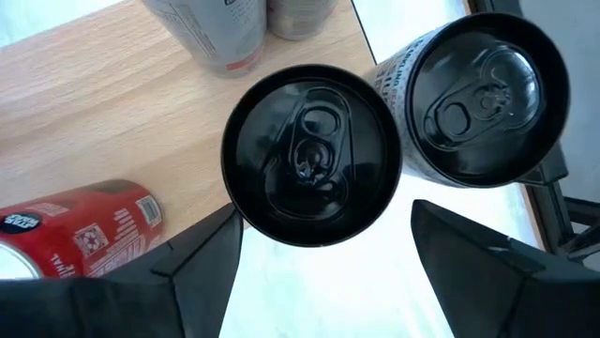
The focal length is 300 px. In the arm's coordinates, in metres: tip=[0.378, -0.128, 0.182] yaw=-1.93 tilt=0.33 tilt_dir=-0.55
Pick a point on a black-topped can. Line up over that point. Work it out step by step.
Black-topped can: pixel (311, 156)
Going straight down, the gripper lands at: (327, 220)
Error right in the image ≈ -0.008 m
Error up in the image ≈ 0.024 m
Image right, in the arm's axes = (cos(yaw), sin(yaw)) = (cos(-1.93), sin(-1.93)) = (-0.352, -0.936)
Image up, in the arm's axes = (-sin(yaw), cos(yaw)) = (0.936, -0.352)
Move = error right * image right + error up * image up = -0.008 * (-0.352, -0.936) + 0.024 * (0.936, -0.352) = (0.025, -0.001) m
Target = tip + move = (0.378, -0.128) + (0.025, -0.001) = (0.403, -0.129) m
Distance to move = sqrt(0.025^2 + (-0.001)^2) = 0.025 m
Lined up before moving (within 0.02 m)? 0.025 >= 0.02, so no
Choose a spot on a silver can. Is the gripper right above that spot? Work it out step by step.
Silver can: pixel (217, 27)
Going straight down, the gripper lands at: (327, 220)
Error right in the image ≈ -0.043 m
Error up in the image ≈ 0.079 m
Image right, in the arm's axes = (cos(yaw), sin(yaw)) = (cos(-1.93), sin(-1.93)) = (-0.352, -0.936)
Image up, in the arm's axes = (-sin(yaw), cos(yaw)) = (0.936, -0.352)
Move = error right * image right + error up * image up = -0.043 * (-0.352, -0.936) + 0.079 * (0.936, -0.352) = (0.089, 0.012) m
Target = tip + move = (0.378, -0.128) + (0.089, 0.012) = (0.467, -0.116) m
Distance to move = sqrt(0.089^2 + 0.012^2) = 0.090 m
Lined up (within 0.02 m)? 0.090 >= 0.02, so no
